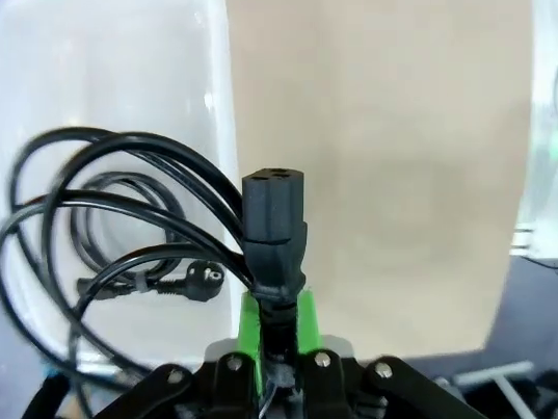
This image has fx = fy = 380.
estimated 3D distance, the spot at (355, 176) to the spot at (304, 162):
5.3 cm
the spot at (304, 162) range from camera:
36.6 cm
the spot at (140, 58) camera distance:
32.5 cm
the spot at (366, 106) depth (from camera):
35.1 cm
